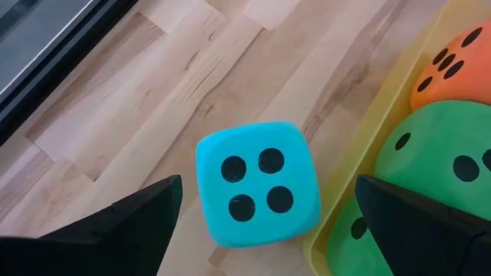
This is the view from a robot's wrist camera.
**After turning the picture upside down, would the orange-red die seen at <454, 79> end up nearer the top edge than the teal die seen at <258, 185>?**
no

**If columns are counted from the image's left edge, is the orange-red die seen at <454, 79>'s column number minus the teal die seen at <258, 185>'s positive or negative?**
positive

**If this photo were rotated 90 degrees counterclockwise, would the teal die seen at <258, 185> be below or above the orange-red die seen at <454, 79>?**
below

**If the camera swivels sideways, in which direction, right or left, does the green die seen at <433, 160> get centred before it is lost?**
right

